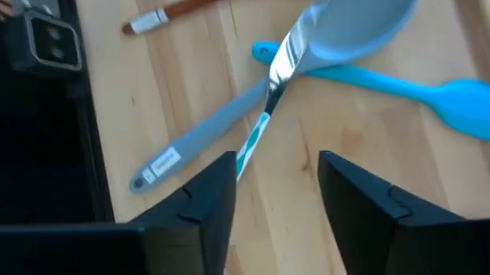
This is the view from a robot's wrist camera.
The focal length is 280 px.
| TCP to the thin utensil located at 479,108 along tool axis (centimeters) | 9 |
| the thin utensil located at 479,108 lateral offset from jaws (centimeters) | 14 to the right |
